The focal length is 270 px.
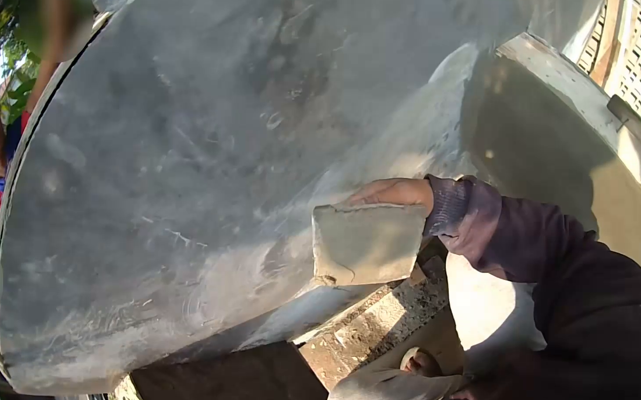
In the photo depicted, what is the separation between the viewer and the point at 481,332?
323 mm

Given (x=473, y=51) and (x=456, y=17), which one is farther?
(x=473, y=51)

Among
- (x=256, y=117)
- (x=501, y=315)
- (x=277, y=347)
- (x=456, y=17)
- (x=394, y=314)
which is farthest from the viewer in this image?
(x=394, y=314)

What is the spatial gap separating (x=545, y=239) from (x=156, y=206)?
1.265 ft

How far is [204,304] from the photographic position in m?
0.389

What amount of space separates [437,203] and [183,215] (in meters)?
0.255

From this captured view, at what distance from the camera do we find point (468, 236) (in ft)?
0.862

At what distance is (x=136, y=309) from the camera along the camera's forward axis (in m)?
0.275

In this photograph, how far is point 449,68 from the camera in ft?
1.058

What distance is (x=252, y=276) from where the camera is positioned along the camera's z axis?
43.0 cm

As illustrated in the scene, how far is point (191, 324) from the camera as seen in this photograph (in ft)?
1.347

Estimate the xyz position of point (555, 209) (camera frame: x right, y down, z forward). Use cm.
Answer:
(26.6, 0.8, 22.2)

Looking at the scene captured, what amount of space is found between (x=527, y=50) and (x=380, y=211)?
0.441 metres

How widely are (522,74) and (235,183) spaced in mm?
470

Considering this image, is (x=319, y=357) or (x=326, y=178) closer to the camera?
(x=326, y=178)

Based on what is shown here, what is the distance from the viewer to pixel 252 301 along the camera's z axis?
500 mm

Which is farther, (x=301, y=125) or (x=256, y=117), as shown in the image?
(x=301, y=125)

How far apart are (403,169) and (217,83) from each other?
1.343 ft

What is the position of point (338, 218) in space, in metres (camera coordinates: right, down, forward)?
(0.015, 0.016, 0.226)

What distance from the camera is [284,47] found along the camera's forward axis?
0.174 m

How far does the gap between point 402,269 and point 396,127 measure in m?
0.210

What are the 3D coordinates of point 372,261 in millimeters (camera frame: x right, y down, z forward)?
(48, 58, 246)

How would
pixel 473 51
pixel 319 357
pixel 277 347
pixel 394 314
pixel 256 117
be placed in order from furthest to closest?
pixel 319 357 > pixel 394 314 > pixel 277 347 > pixel 473 51 > pixel 256 117
